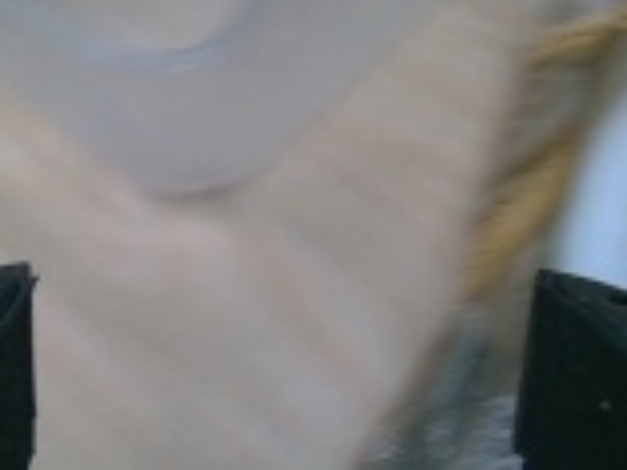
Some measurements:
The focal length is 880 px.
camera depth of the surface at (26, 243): 18cm
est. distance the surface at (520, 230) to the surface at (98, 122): 9cm
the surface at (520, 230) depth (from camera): 18cm
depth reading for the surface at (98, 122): 18cm
